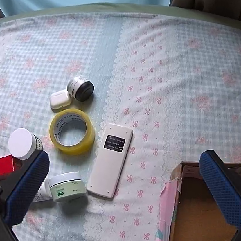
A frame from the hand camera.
Q1. Verify: width of the white remote @ column 109, row 159 > 2.4 cm? (yes/no)
A1. yes

Q2. Need depth of the white remote @ column 109, row 159 from the camera.
A2. 34.8 cm

Q3. Depth estimate for the cardboard box @ column 216, row 216, please.
A3. 27.4 cm

